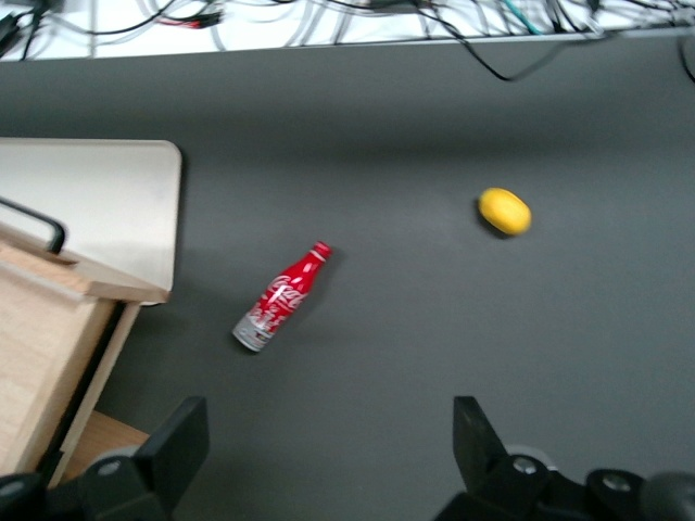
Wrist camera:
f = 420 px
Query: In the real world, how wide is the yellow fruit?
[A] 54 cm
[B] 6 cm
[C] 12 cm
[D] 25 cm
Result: [B] 6 cm
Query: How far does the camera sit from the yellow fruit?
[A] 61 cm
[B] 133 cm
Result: [A] 61 cm
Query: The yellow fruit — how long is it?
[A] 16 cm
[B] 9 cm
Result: [B] 9 cm
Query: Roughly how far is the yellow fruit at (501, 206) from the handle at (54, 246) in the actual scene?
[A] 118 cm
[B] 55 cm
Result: [B] 55 cm
